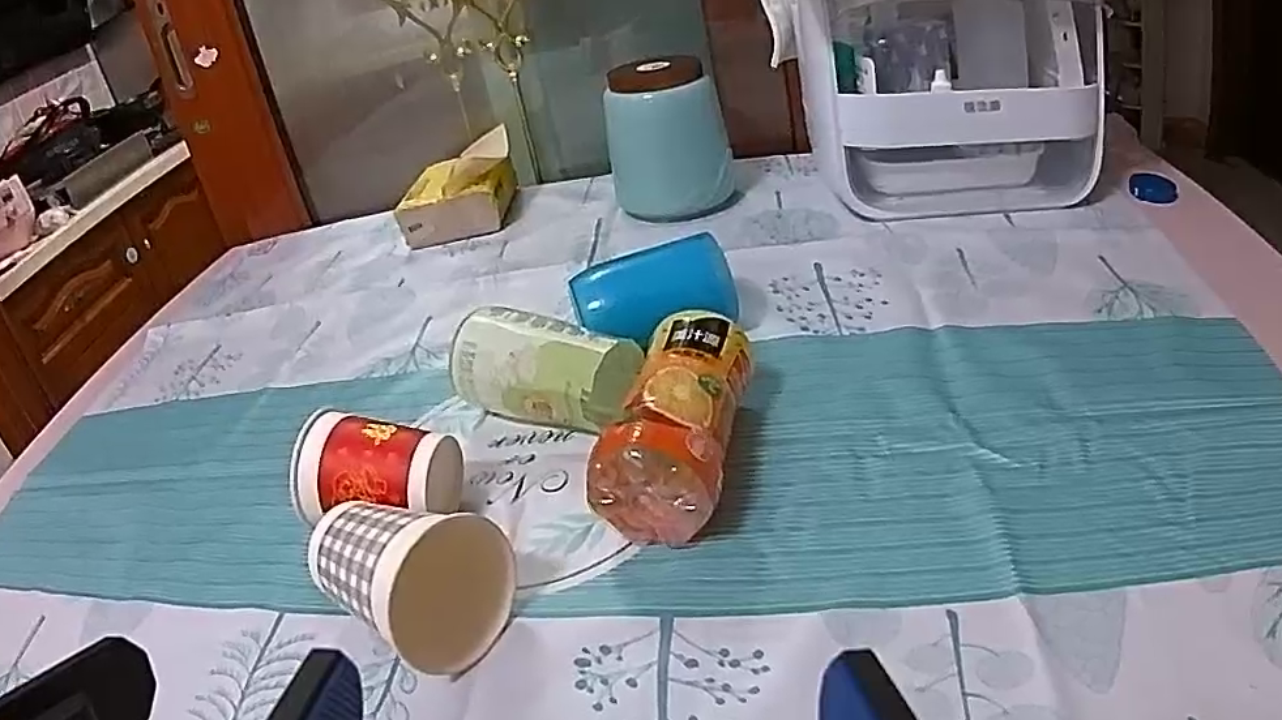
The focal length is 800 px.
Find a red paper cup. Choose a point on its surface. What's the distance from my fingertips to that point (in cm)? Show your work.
Where the fingertips would meet: at (597, 669), depth: about 12.9 cm
Red paper cup: at (372, 466), depth: about 40.2 cm
Forward = object depth - fingertip depth = 40.2 - 12.9 = 27.3 cm
Right of the fingertips: about -11.4 cm
Down from the fingertips: about -2.8 cm
Distance = sqrt(forward^2 + right^2 + down^2) = sqrt(27.3^2 + (-11.4)^2 + (-2.8)^2) = 29.7 cm
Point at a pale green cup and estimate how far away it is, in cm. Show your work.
Location: (542, 367)
Edges: (526, 425), (558, 320)
Size in the image = sqrt((558 - 526)^2 + (425 - 320)^2) = 110 px
Actual size: about 6.4 cm
Distance from the camera = focal length * actual size / size in the image = 800 * 6.4 / 110 = 46.5 cm
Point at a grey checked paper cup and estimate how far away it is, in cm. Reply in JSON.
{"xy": [413, 571], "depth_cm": 32.2}
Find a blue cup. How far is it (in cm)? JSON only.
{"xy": [652, 287], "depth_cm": 49.8}
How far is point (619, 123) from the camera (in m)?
0.658
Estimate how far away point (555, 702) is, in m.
0.331
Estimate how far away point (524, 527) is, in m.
0.422
